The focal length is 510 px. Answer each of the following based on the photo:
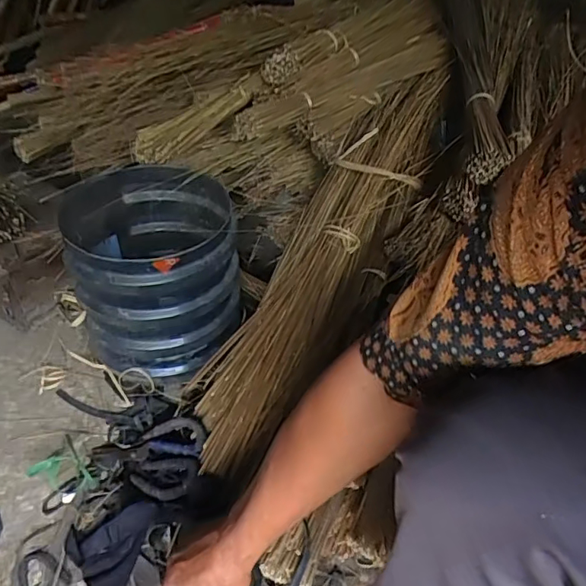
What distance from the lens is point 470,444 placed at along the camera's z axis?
0.269m

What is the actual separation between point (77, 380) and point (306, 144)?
1.942 ft

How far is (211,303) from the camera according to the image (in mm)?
775

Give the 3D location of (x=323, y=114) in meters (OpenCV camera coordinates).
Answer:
(0.055, -0.326, 0.929)

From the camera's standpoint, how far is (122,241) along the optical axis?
920mm

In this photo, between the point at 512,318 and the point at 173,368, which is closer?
the point at 512,318

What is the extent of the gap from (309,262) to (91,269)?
1.105 ft

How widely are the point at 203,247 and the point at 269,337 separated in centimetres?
18.1

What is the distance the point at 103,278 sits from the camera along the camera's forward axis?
0.671 m

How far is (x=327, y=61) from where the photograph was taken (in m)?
1.029

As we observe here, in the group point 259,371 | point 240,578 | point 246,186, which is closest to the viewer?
point 240,578

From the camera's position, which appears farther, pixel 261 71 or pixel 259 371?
pixel 261 71

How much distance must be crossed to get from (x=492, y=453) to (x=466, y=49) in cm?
97.4

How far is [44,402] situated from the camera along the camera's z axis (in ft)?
2.739

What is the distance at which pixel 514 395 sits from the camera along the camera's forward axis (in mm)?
284

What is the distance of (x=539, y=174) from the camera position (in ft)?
0.862

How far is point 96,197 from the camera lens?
853 mm

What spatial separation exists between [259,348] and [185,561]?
337mm

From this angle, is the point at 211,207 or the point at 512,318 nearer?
the point at 512,318

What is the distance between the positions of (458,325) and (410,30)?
1008 millimetres

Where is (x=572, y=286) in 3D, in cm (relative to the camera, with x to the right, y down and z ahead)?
(14.6, -0.3, 26.5)

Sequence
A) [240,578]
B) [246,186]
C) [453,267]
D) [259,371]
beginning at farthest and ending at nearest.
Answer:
[246,186]
[259,371]
[240,578]
[453,267]

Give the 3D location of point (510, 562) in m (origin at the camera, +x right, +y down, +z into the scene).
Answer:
(0.110, 0.136, 0.257)
